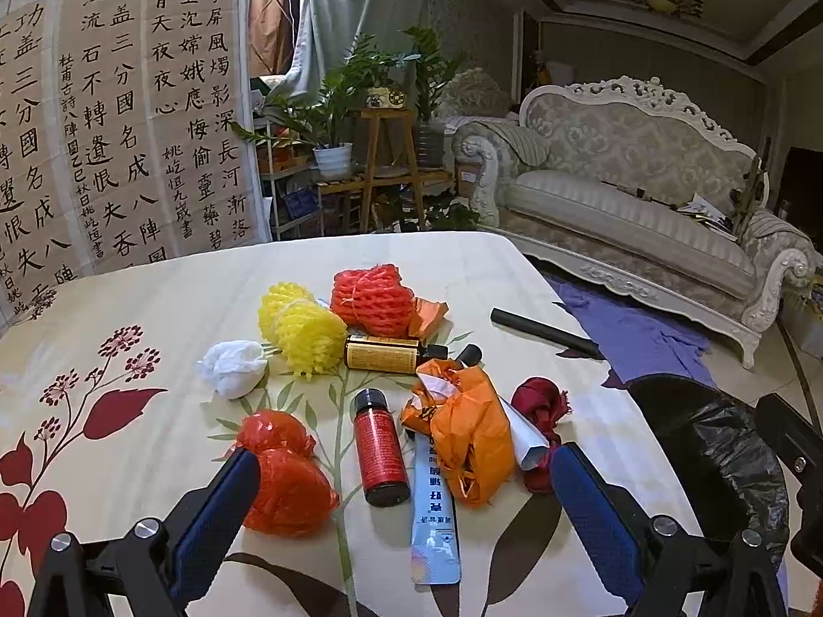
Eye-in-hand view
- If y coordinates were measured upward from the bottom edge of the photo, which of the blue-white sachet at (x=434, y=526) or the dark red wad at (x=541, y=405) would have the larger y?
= the dark red wad
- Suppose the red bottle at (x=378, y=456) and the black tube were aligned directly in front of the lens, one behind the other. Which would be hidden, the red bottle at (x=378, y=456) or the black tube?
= the black tube
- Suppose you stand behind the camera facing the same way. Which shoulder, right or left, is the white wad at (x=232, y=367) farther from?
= right
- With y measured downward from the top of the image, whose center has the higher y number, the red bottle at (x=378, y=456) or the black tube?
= the red bottle
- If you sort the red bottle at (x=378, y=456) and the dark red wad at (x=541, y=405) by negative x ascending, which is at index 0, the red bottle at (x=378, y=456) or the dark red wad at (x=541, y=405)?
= the dark red wad
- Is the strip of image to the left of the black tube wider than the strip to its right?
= yes
